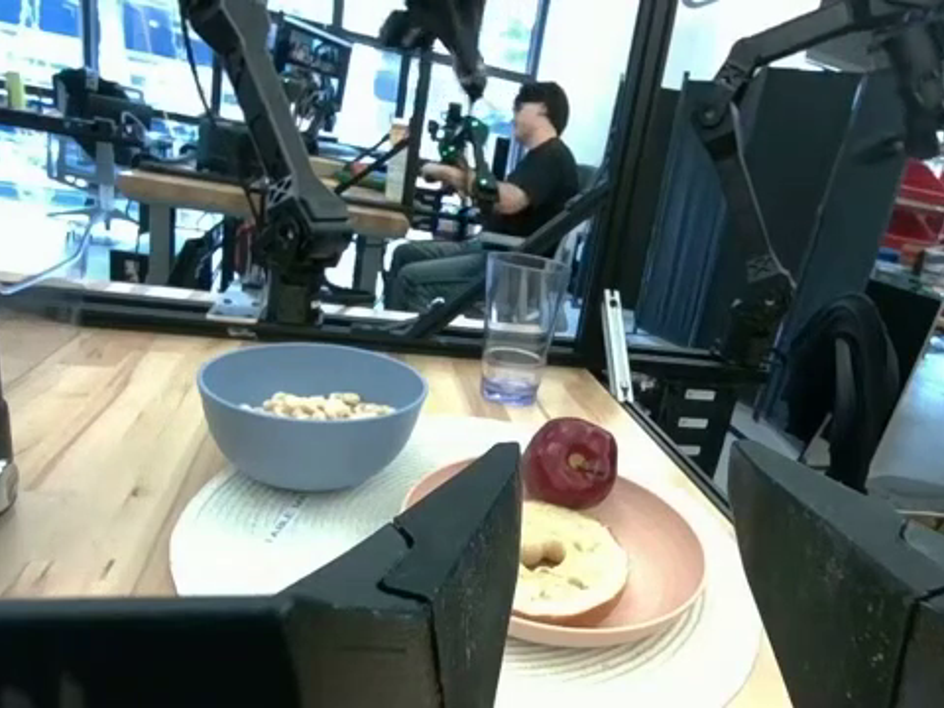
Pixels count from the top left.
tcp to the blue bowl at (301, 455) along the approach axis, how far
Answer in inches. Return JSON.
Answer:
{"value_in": 9.9}
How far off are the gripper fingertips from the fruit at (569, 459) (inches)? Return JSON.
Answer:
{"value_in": 12.6}
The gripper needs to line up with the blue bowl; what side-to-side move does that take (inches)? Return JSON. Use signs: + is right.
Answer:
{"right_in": -6.9}
